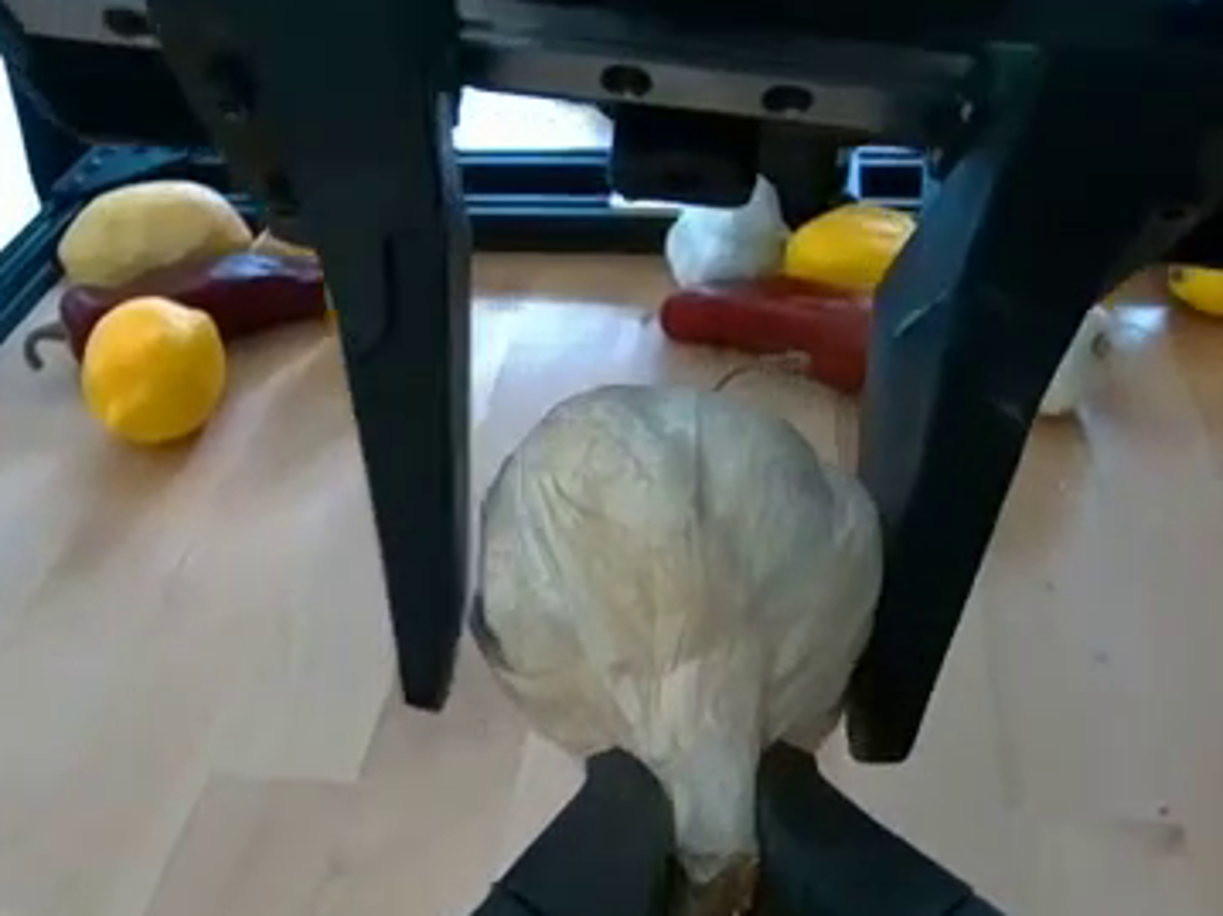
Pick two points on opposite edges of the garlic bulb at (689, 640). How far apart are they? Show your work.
True size ≈ 4.2 cm
Opposite edges: (541, 733), (877, 524)
Size in the image = √((877 − 541)² + (733 − 524)²) = 396 px
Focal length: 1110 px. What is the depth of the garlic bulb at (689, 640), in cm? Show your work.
Distance from the camera = focal length × true size ÷ size in the image = 1110 × 4.2 ÷ 396 = 11.8 cm
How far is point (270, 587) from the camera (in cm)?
39.0
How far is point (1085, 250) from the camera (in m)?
0.119
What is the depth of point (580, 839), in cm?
8.2
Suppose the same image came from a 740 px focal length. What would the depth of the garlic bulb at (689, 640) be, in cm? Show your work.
Distance from the camera = focal length × true size ÷ size in the image = 740 × 4.2 ÷ 396 = 7.8 cm
